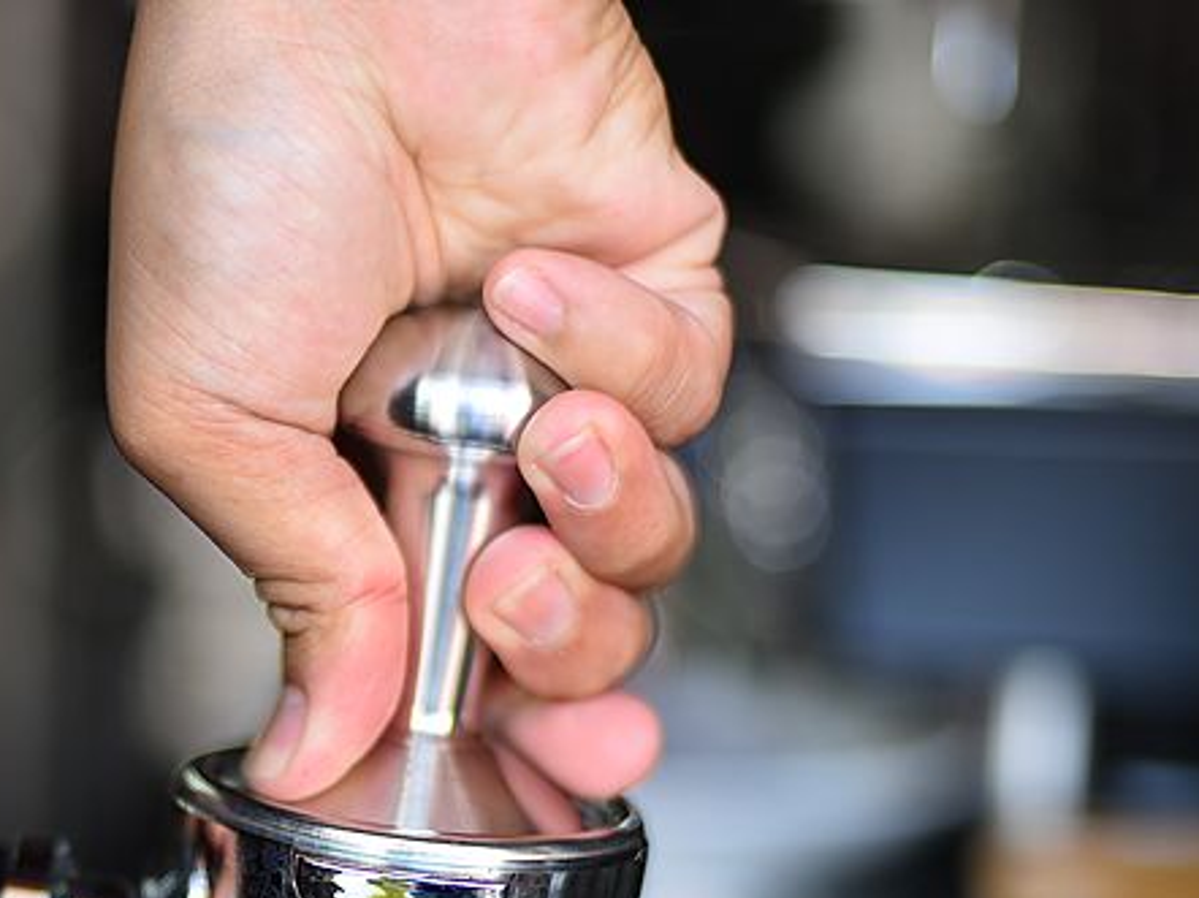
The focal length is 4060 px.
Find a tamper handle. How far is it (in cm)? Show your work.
Pixel: (446, 478)
Edge pixels: (440, 733), (446, 310)
Size in pixels = sqrt((446 - 440)**2 + (733 - 310)**2) = 423 px
Real size ~ 6.0 cm
Distance from the camera = focal length * real size / size in pixels = 4060 * 6.0 / 423 = 57.6 cm
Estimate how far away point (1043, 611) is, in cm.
93.6
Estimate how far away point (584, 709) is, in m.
0.64
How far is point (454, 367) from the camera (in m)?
0.56
